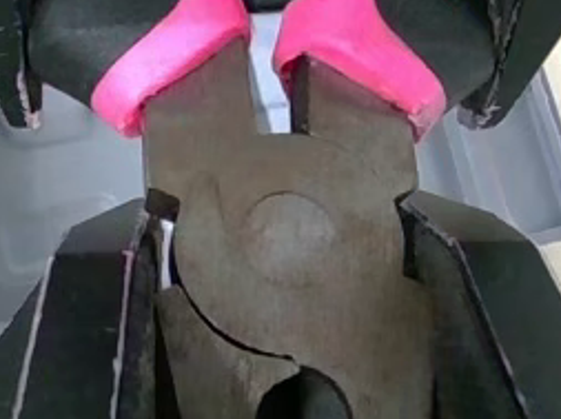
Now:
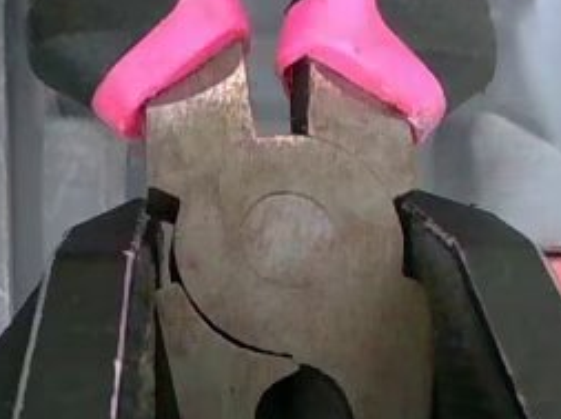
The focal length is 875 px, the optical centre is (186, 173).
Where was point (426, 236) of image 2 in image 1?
on the gripper
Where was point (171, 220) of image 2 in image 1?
on the gripper
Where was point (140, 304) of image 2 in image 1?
on the gripper
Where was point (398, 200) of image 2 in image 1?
on the gripper
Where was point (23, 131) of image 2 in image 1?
out of view
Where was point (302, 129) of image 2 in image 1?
on the gripper
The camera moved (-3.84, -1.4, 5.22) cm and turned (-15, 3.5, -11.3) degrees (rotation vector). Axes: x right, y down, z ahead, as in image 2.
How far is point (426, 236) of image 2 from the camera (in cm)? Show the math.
Match in image 1: it moves with the camera, so can't triangulate
Depth ≈ 8.0 cm
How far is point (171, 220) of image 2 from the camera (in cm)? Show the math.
Match in image 1: it moves with the camera, so can't triangulate
Depth ≈ 8.5 cm
